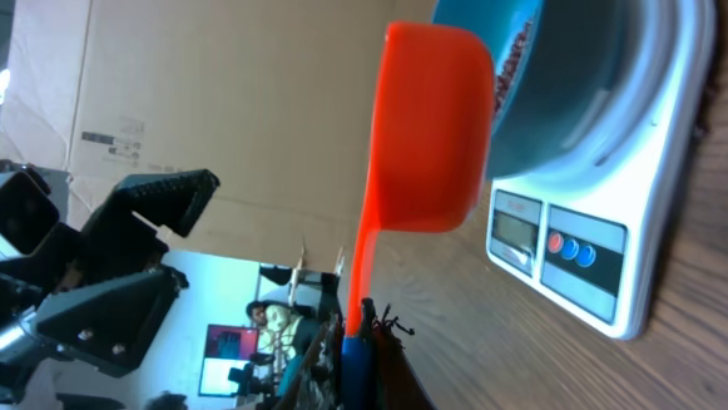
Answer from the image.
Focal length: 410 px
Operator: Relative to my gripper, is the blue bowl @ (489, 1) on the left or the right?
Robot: right
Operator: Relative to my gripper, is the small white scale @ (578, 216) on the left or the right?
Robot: right
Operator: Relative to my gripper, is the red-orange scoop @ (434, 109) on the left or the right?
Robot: right
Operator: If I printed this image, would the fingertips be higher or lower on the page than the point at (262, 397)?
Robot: higher
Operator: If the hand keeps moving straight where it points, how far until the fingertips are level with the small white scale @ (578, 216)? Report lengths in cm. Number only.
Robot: 14.7
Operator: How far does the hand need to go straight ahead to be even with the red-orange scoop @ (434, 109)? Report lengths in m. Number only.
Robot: 0.026
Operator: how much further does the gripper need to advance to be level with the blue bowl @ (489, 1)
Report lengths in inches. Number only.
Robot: 10.2
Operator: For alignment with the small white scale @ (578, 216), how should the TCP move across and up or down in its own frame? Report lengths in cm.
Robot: right by 12.6, down by 4.2
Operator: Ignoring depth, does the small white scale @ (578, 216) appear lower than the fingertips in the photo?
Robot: no
